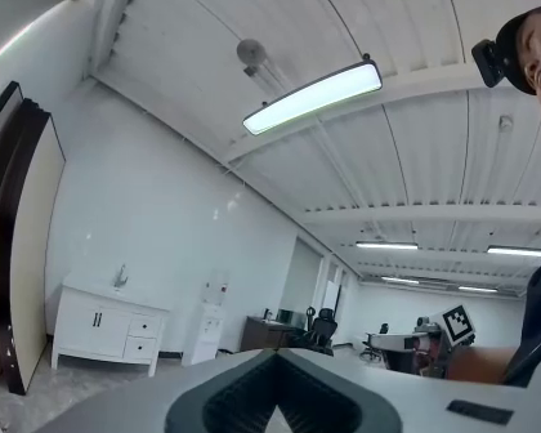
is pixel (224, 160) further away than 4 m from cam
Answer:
no
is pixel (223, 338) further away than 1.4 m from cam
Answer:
yes
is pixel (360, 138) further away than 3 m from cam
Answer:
no
